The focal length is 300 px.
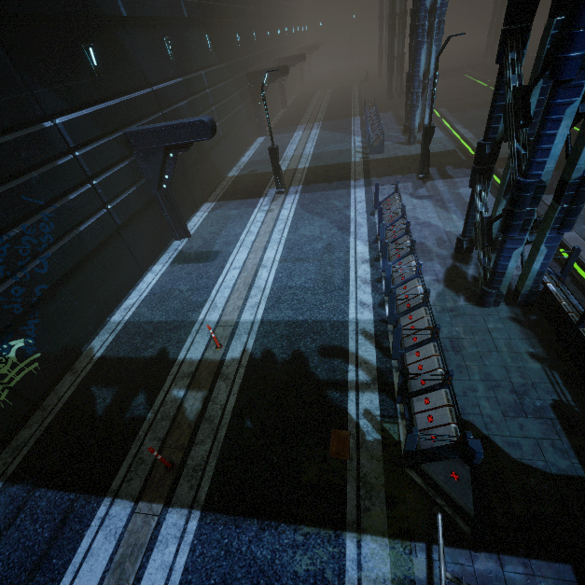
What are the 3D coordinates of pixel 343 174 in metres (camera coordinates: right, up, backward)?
(3.03, 6.95, -17.54)

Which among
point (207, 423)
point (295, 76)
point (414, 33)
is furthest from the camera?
point (295, 76)

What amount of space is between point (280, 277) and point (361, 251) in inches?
130

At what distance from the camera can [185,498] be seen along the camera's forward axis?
612 centimetres

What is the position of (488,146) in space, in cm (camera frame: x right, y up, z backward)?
(523, 389, -789)

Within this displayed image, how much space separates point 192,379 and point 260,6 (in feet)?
122

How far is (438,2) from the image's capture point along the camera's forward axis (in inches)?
584

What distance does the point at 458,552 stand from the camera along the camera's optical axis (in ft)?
15.9

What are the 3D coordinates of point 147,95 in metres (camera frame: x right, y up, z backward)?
(-6.34, 8.64, -13.06)

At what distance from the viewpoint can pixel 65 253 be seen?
9.28 m

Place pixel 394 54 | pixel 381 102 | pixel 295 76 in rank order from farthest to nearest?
pixel 295 76 → pixel 381 102 → pixel 394 54

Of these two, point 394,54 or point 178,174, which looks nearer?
point 178,174

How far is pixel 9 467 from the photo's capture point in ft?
23.9

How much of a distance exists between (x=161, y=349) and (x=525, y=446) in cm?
940

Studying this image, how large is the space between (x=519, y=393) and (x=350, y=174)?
566 inches

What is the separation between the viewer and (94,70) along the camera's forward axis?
1068cm

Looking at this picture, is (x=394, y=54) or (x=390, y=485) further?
(x=394, y=54)

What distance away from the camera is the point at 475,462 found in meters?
4.89

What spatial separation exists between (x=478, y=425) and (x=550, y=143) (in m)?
5.71

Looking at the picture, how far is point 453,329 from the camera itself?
807cm

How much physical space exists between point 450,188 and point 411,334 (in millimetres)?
10434

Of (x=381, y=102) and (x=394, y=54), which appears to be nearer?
(x=394, y=54)

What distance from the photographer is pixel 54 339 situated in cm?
911
